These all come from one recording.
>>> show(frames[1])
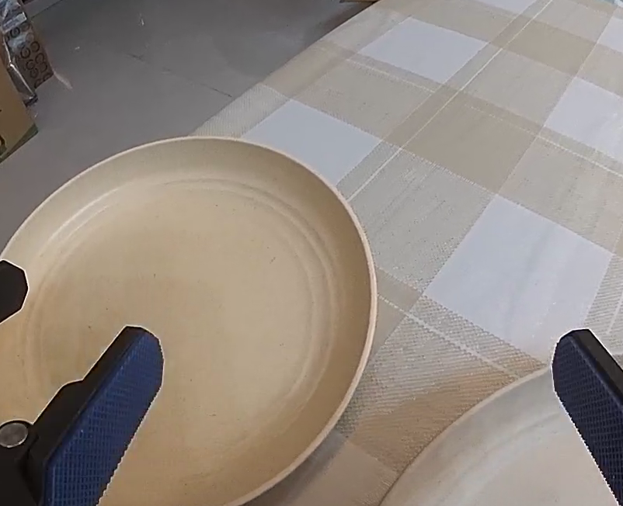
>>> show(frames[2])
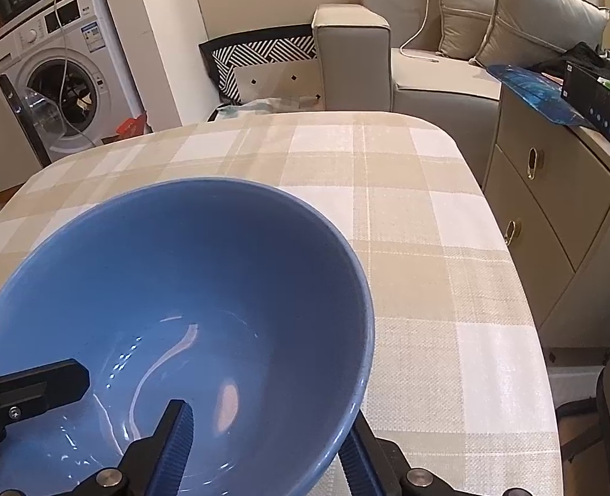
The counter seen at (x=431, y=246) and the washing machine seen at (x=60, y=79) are 140 cm apart.
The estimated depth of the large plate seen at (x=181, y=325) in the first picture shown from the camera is 21 cm.
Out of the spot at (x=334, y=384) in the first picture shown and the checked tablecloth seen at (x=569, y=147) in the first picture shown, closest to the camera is the spot at (x=334, y=384) in the first picture shown.
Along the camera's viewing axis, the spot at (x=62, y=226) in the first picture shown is 24 cm out.
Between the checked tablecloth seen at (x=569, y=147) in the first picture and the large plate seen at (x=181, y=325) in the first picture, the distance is 24 cm.
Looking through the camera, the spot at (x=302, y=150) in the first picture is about 28 cm away.
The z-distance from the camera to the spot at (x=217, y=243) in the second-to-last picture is 24 cm.
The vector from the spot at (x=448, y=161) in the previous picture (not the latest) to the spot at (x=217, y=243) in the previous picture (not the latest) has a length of 14 cm.
